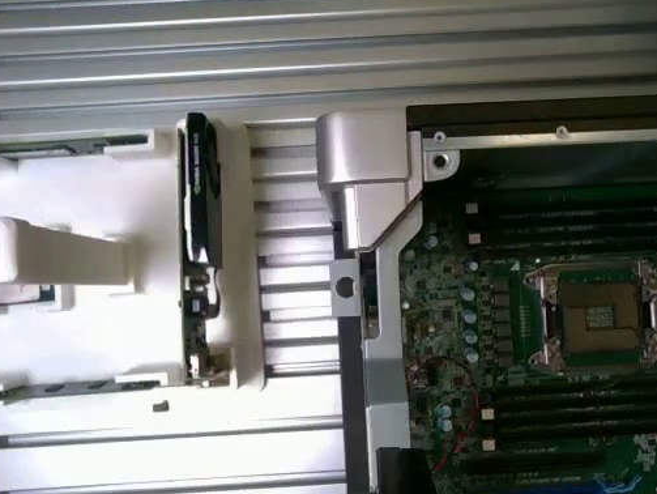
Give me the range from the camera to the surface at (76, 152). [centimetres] 37.7 centimetres.
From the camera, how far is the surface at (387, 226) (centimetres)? 21.1 centimetres.
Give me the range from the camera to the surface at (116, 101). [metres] 0.395 metres.
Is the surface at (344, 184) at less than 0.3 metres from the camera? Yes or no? Yes.
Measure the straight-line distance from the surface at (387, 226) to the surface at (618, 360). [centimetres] 23.7 centimetres.
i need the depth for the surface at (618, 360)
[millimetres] 341 millimetres.
